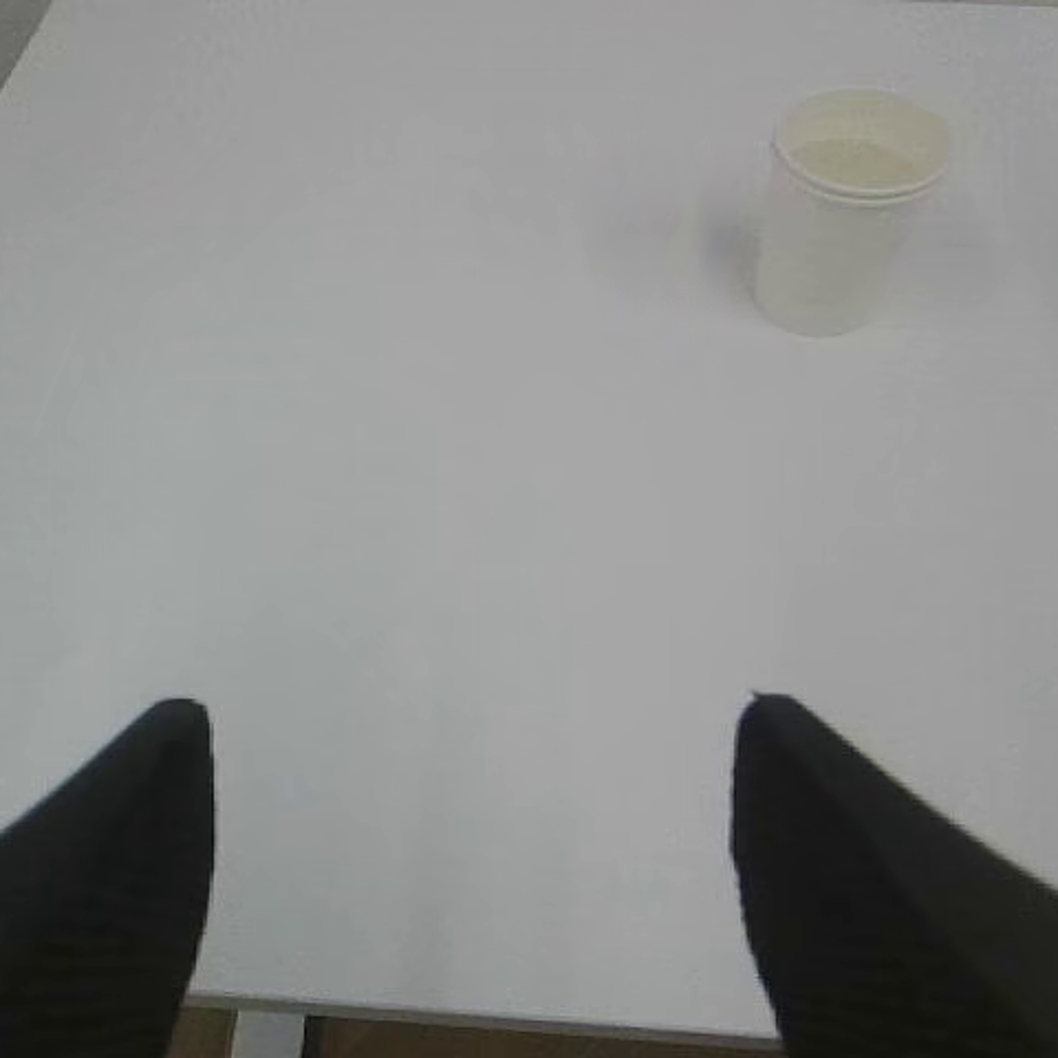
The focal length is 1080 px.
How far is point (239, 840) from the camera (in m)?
0.339
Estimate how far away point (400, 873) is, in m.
0.332
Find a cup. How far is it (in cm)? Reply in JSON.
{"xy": [858, 153], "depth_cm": 44.8}
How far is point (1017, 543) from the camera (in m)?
0.402
